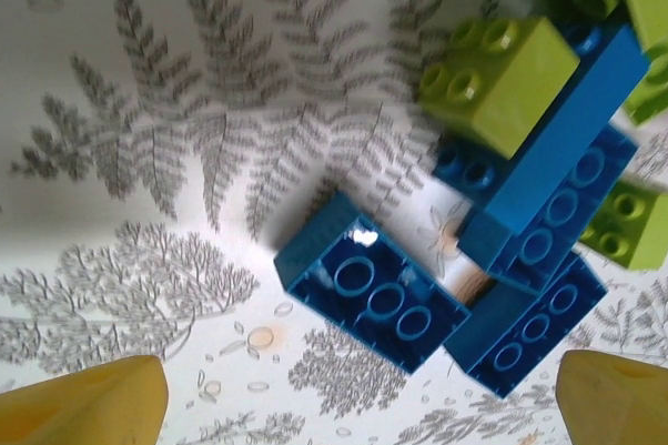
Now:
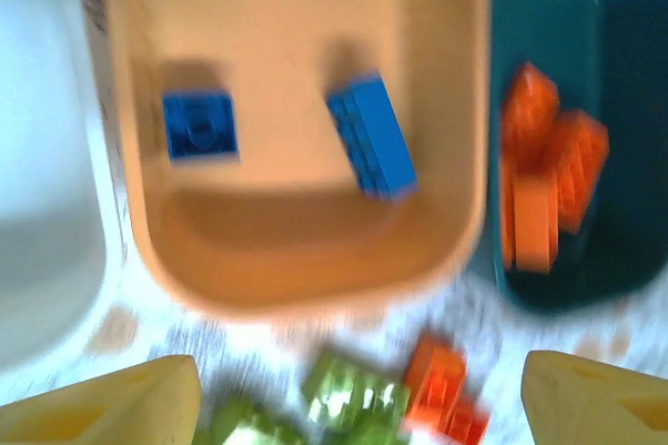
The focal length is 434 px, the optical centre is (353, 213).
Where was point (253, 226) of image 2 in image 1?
out of view
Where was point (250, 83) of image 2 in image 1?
out of view
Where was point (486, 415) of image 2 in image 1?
out of view
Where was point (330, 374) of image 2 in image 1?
out of view
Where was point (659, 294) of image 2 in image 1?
out of view
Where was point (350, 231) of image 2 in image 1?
out of view
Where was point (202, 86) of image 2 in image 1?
out of view
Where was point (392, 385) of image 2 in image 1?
out of view
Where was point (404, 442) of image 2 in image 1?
out of view
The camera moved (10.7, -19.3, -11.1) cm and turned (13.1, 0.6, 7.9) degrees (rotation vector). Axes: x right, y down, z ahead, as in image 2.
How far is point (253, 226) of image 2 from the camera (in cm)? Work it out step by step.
Same point in image 1: out of view, so can't triangulate
Depth by eye ≈ 24.0 cm
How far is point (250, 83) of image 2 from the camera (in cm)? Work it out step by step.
Same point in image 1: out of view, so can't triangulate
Depth by eye ≈ 23.0 cm
